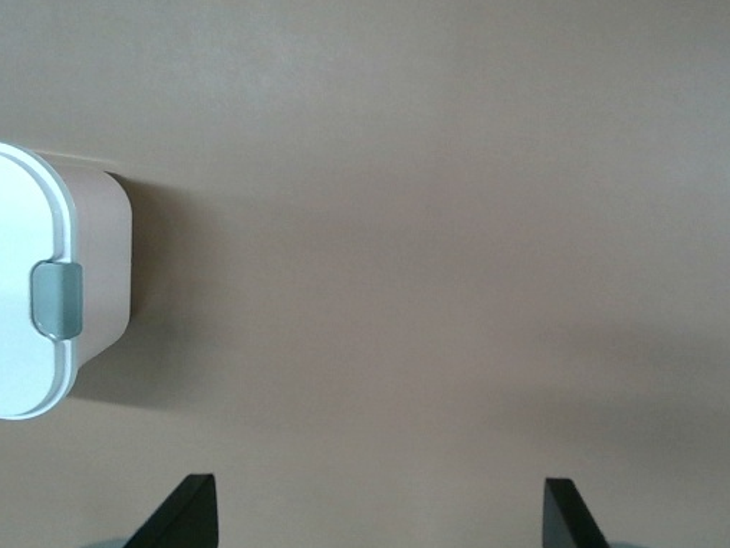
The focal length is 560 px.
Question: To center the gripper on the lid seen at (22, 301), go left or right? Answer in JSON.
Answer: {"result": "left"}

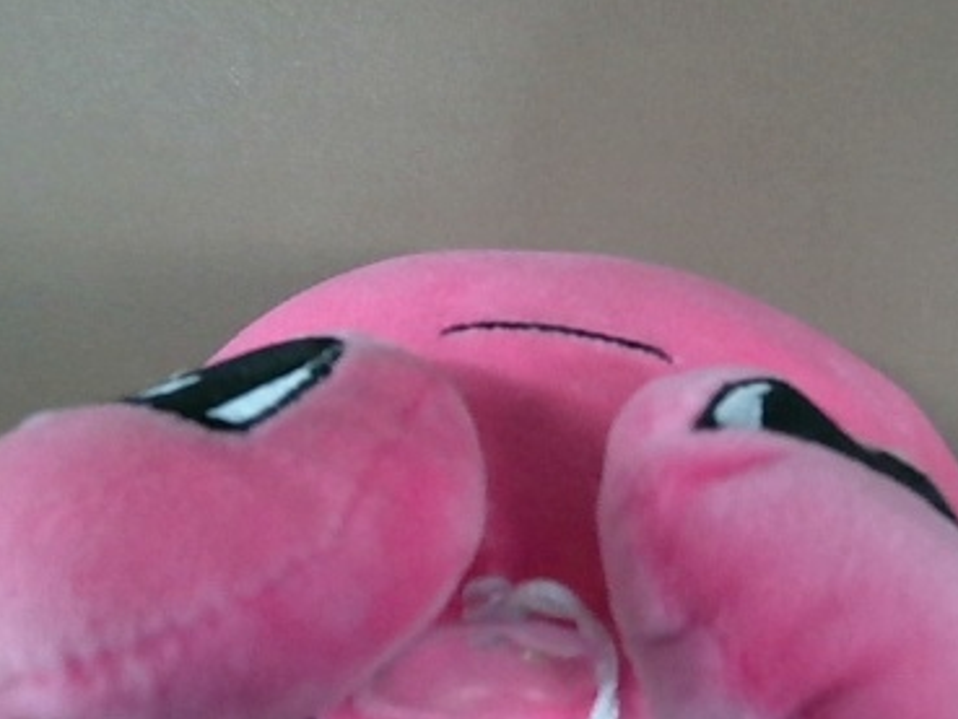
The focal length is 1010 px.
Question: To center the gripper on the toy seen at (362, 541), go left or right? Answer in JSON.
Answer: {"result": "left"}

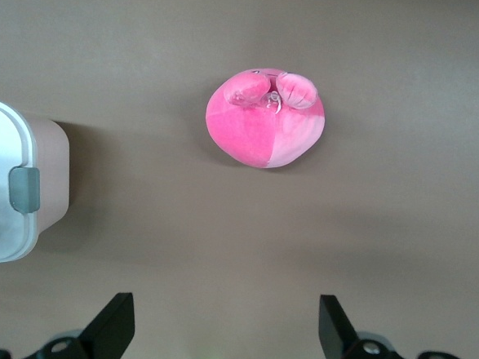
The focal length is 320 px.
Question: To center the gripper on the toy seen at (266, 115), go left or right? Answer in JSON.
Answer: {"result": "right"}

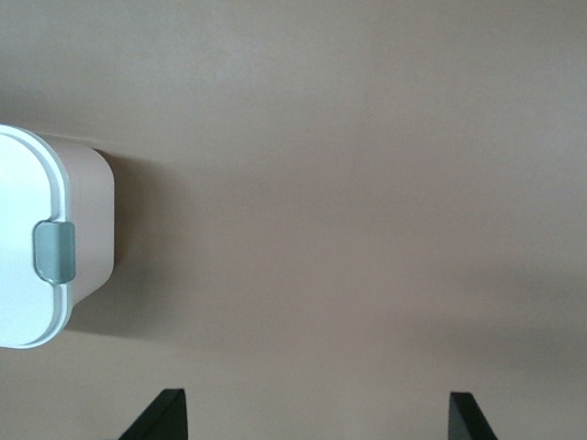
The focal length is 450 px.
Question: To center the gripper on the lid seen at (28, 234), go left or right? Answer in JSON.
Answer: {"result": "left"}

